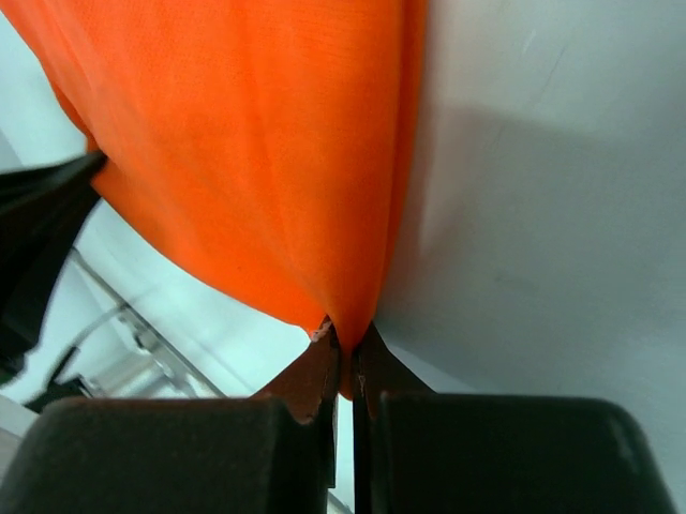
Operator: What distance is the spot at pixel column 418, row 456 from the camera at? Measure in centimetres.
Robot: 3 centimetres.
Operator: i need the depth for the spot at pixel column 322, row 124
Measure in centimetres.
Robot: 10 centimetres.
Operator: Give me the range from the camera to the spot at pixel column 557, row 369. Measure in centimetres.
Robot: 10 centimetres.
Operator: For this image, is the camera closer to the spot at pixel column 577, row 286 or not, when compared with the spot at pixel column 200, row 190?
Robot: Yep.
Operator: In this picture, how far from the camera is the spot at pixel column 552, row 244? Measure in centimetres.
Robot: 8 centimetres.
Operator: What is the true 3D distance from the spot at pixel column 577, row 286 to the spot at pixel column 418, row 456? Measure in centimetres.
Robot: 7 centimetres.
